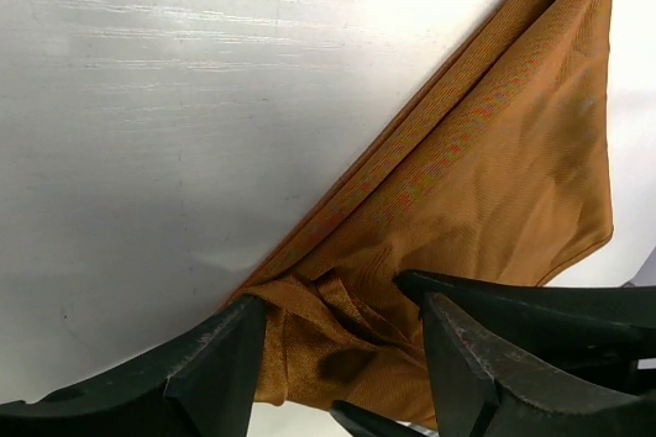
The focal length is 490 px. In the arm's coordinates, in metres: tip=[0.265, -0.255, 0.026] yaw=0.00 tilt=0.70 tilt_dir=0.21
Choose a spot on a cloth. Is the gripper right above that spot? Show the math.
Cloth: pixel (484, 184)
Spot straight below the gripper: (307, 268)
Error right in the image ≈ 0.090 m
Error up in the image ≈ -0.007 m (measured parallel to the ground, though from here the point appears above the landing spot)
Image right, in the arm's axes = (cos(yaw), sin(yaw)) = (cos(0.00), sin(0.00)) = (1.000, 0.000)
Image up, in the arm's axes = (-sin(yaw), cos(yaw)) = (0.000, 1.000)
Move = error right · image right + error up · image up = 0.090 · (1.000, 0.000) + (-0.007) · (0.000, 1.000) = (0.090, -0.007) m
New position = tip + move = (0.265, -0.255) + (0.090, -0.007) = (0.355, -0.262) m
Length of the move = √(0.090² + (-0.007)²) = 0.090 m
Lined up (within 0.02 m)? 0.090 ≥ 0.02, so no
